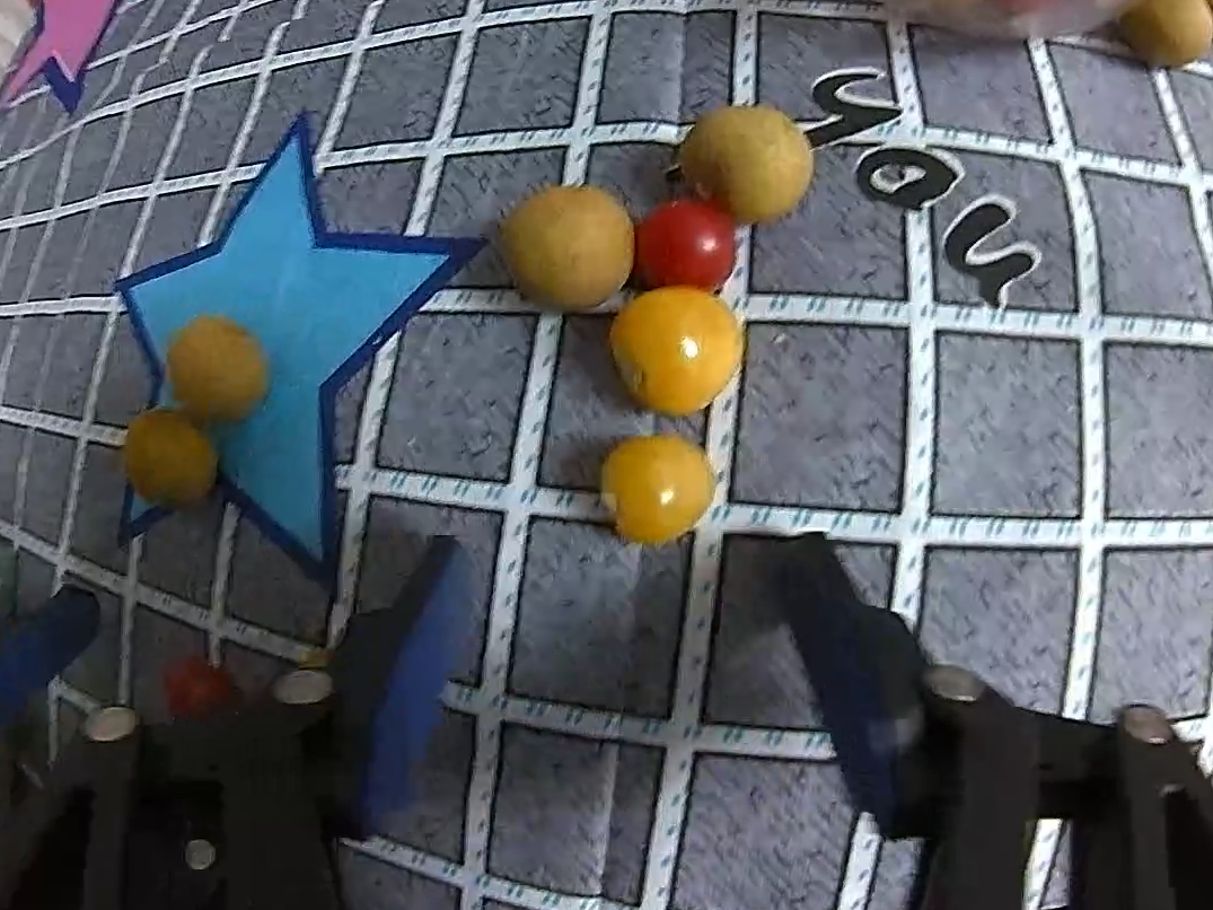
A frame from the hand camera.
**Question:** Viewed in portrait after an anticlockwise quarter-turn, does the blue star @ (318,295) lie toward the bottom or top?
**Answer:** Bottom

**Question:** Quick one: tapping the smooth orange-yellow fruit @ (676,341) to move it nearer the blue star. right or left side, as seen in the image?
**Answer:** Right

